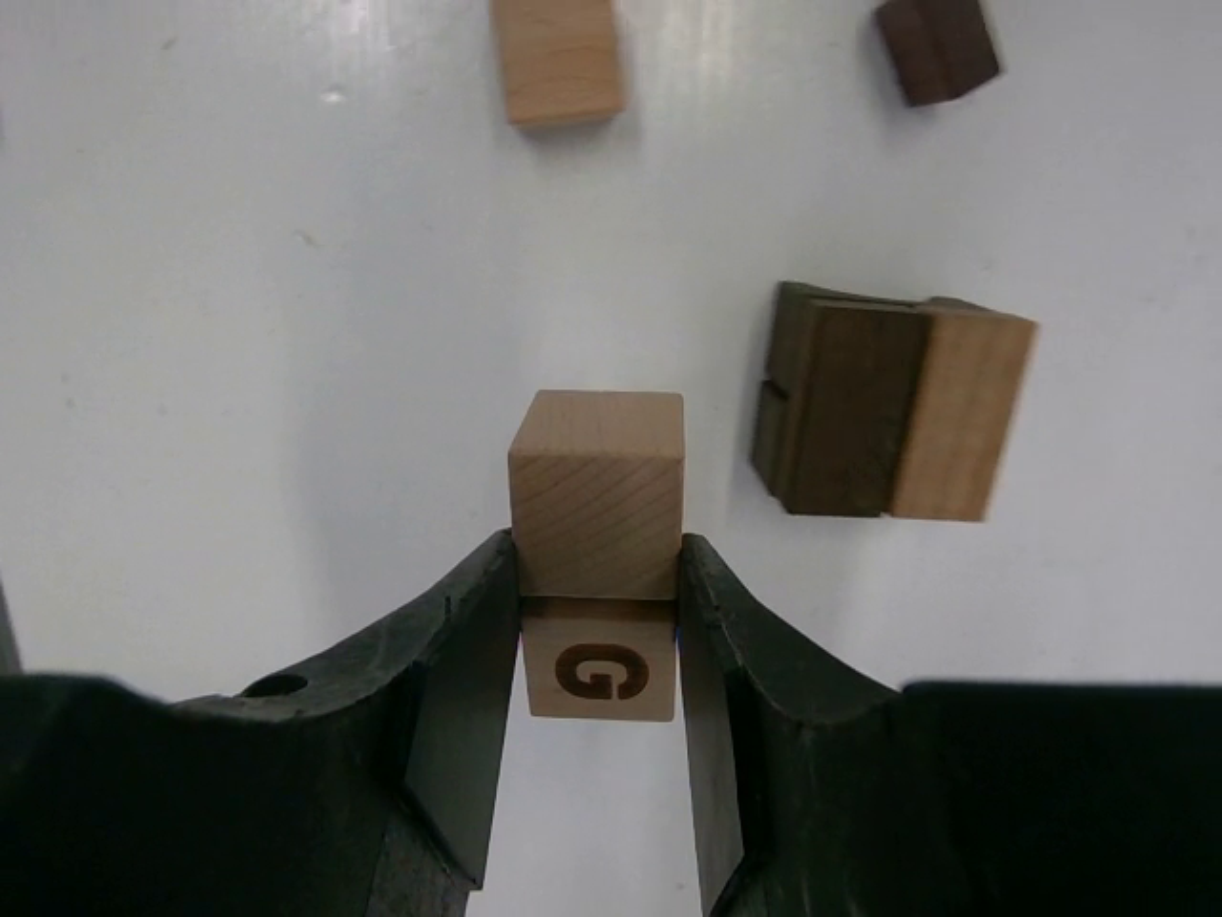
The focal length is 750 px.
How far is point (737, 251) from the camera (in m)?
0.230
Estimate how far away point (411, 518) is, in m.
0.254
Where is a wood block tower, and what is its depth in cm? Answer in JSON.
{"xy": [596, 457], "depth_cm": 12.5}
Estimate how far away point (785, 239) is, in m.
0.230
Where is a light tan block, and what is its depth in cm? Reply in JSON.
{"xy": [600, 658], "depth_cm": 14.2}
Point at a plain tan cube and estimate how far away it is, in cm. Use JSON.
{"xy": [562, 77], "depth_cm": 18.3}
